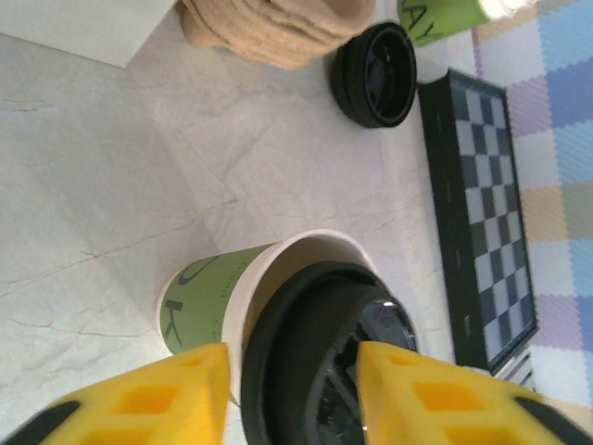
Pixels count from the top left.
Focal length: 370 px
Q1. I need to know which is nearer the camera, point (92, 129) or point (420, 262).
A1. point (92, 129)

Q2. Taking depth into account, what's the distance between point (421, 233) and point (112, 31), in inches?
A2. ~13.9 inches

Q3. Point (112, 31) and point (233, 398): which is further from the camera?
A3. point (112, 31)

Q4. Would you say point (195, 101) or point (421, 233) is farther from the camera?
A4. point (421, 233)

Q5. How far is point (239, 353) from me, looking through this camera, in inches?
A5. ~4.9 inches

